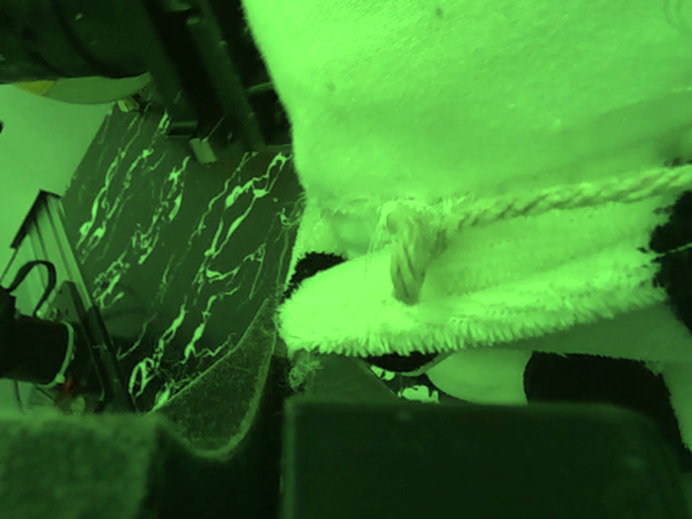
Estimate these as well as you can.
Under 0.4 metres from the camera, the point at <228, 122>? yes
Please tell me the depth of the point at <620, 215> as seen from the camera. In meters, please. about 0.086 metres
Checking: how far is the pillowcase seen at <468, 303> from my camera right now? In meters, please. about 0.095 metres
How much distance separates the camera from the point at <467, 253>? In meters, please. about 0.094 metres
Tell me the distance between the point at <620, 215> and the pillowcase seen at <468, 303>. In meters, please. about 0.024 metres
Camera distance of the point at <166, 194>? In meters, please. about 0.585 metres
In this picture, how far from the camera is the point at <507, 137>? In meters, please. about 0.089 metres
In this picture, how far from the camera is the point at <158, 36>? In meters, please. about 0.178 metres
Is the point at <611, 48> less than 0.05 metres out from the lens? no
